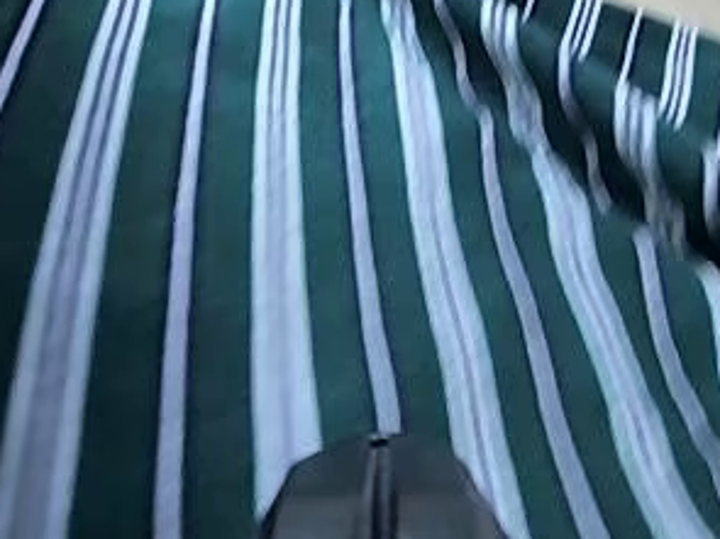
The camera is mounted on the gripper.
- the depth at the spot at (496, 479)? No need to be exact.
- 16 cm
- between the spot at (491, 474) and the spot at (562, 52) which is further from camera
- The spot at (562, 52)
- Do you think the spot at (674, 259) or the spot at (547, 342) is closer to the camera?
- The spot at (547, 342)
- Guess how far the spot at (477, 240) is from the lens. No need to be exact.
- 21 cm
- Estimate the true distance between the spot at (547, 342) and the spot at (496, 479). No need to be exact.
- 5 cm
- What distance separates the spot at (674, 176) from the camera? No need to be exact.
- 25 cm
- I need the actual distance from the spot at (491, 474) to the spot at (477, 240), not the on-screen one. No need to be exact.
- 7 cm
